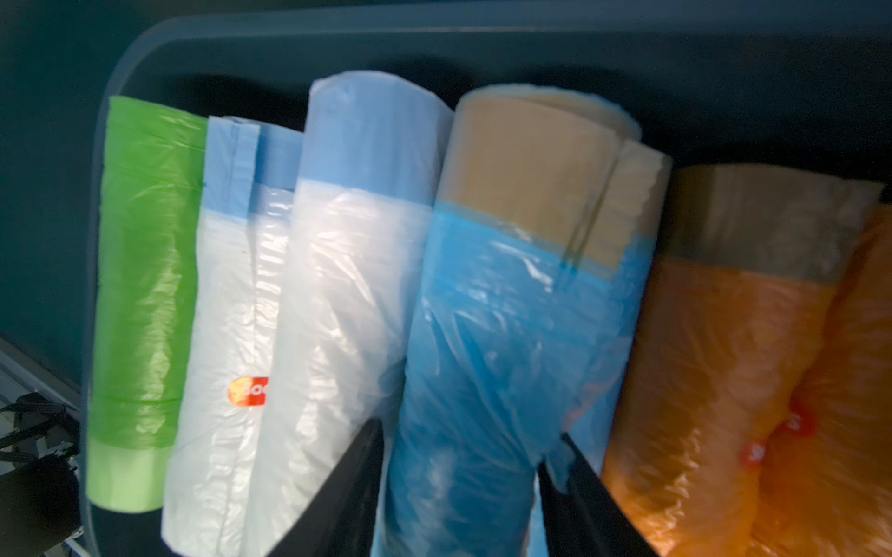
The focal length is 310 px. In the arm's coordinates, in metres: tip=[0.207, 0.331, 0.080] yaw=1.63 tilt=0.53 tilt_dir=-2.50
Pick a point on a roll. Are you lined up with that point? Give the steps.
Roll: at (379, 122)
Going straight down, the gripper lands at: (460, 447)
Gap right in the image ≈ -0.018 m
Gap up in the image ≈ 0.085 m
Image right, in the arm's axes = (cos(yaw), sin(yaw)) = (cos(1.63), sin(1.63)) = (-0.059, 0.998)
Image up, in the arm's axes = (-sin(yaw), cos(yaw)) = (-0.998, -0.059)
Move = gap right × image right + gap up × image up = -0.018 × (-0.059, 0.998) + 0.085 × (-0.998, -0.059) = (-0.084, -0.023) m
New position = tip + move = (0.207, 0.331) + (-0.084, -0.023) = (0.123, 0.308) m
Length of the move = √((-0.084)² + (-0.023)²) = 0.087 m
Lined up (within 0.02 m)? 0.087 ≥ 0.02, so no
